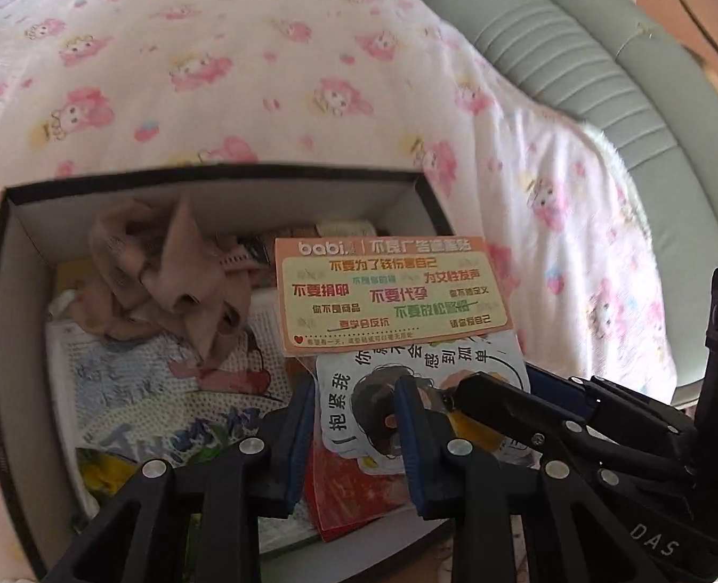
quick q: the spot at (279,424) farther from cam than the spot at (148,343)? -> no
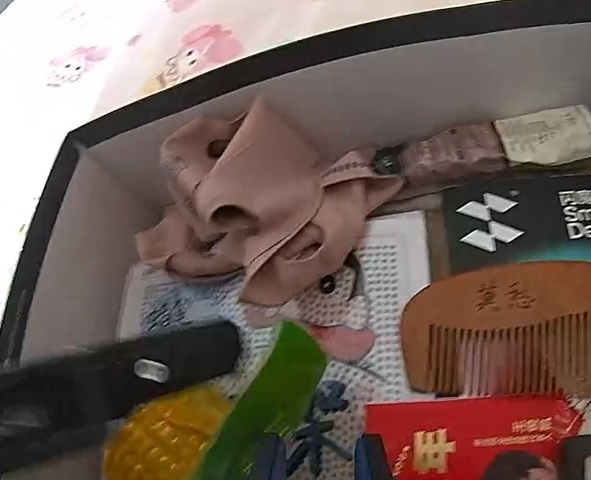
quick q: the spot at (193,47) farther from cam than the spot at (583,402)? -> yes
